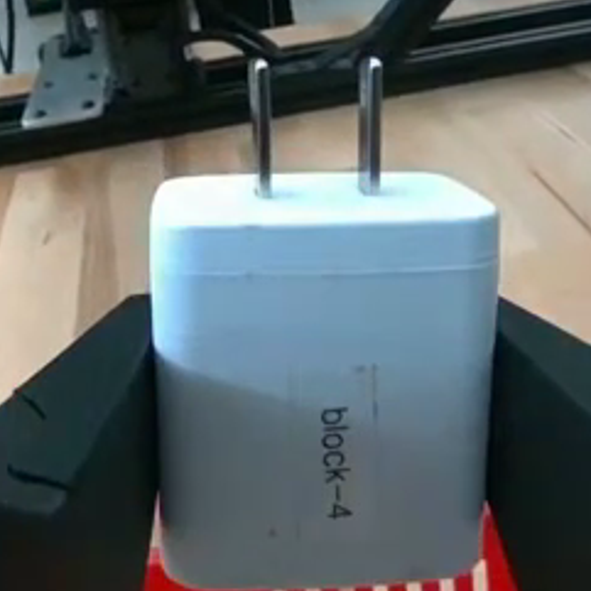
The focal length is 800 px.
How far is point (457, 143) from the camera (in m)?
0.425
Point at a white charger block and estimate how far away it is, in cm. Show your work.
Position in the image: (322, 283)
Edges: (158, 382), (489, 382)
Apparent size = 489 - 158 = 331 px
Physical size ~ 3.4 cm
Distance = focal length * physical size / apparent size = 800 * 3.4 / 331 = 8.2 cm
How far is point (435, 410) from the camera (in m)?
0.082
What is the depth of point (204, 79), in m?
0.500
